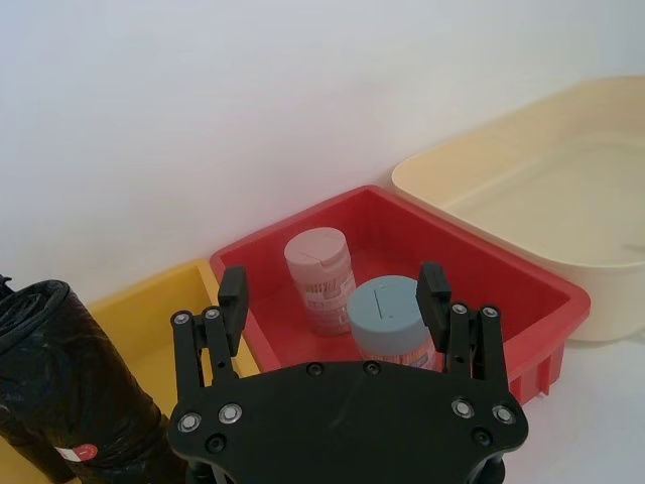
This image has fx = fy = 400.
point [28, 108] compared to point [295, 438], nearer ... Point [295, 438]
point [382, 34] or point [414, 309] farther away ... Point [382, 34]
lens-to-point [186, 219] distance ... 35.5 cm
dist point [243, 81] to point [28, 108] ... 15.9 cm
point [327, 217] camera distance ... 40.2 cm
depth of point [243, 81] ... 33.9 cm
